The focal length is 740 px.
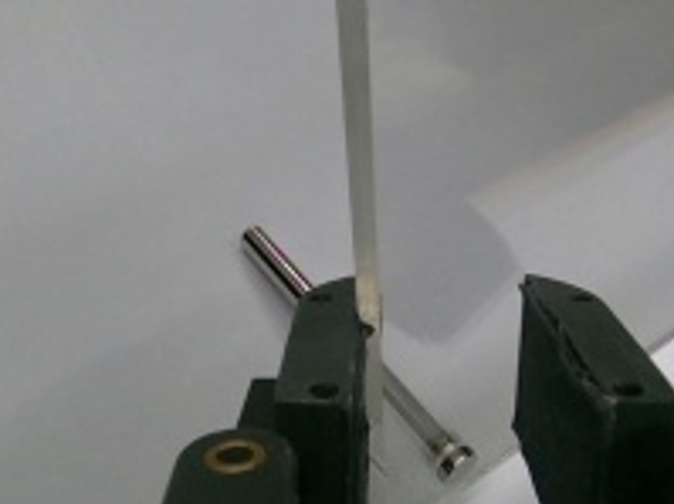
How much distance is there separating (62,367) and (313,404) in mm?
84

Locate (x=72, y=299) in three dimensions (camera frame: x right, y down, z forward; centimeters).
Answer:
(-5.4, 1.0, 15.1)

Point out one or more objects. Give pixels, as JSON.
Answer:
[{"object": "metal standoff pin", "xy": [421, 421]}]

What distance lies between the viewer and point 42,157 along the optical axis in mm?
172

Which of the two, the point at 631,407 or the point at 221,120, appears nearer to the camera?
the point at 631,407

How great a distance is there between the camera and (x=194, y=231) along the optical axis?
16.4cm

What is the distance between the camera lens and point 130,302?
0.152 meters

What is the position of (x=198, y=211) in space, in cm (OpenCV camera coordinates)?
(-3.1, -0.9, 16.7)

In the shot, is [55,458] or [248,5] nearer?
[55,458]

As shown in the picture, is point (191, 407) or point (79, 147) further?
point (79, 147)

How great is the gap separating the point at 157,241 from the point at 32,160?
0.037 m

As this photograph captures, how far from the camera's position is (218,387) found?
0.143 metres

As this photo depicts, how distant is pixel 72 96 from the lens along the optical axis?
0.602ft

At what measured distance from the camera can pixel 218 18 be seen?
206mm

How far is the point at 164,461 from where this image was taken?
0.134 meters

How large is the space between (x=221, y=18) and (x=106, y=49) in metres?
0.032

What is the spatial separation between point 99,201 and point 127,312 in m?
0.030

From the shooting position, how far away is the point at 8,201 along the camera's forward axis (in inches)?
6.45
